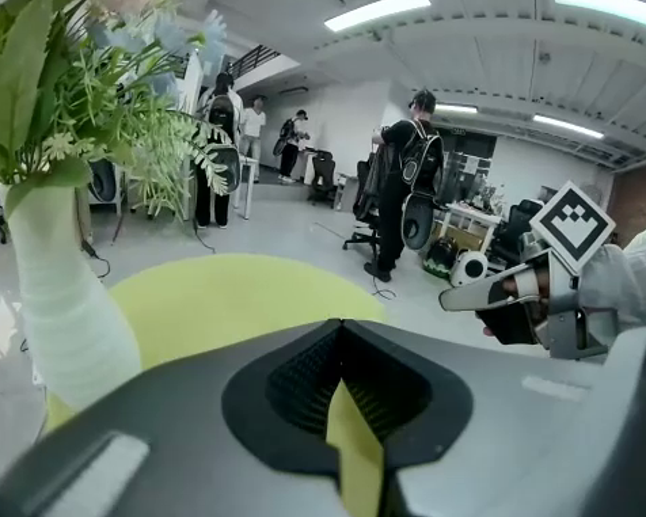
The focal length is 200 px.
* **distant one of the surface at column 376, row 78, the surface at column 299, row 37:** the surface at column 376, row 78
* **the surface at column 396, row 65 distance from viewpoint:** 2.35 m
* **the surface at column 420, row 67 depth from viewpoint:** 2.19 m
* **spatial distance the surface at column 485, row 79 to the surface at column 383, row 300:** 3.64 m
* **camera distance difference the surface at column 485, row 79 vs the surface at column 383, row 300:** 0.32 m
